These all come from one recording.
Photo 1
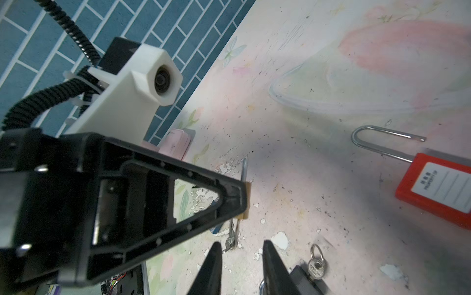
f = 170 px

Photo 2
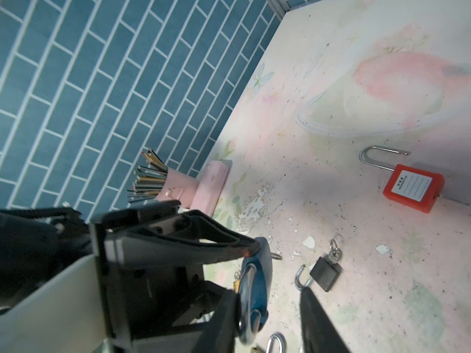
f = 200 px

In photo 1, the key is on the right.
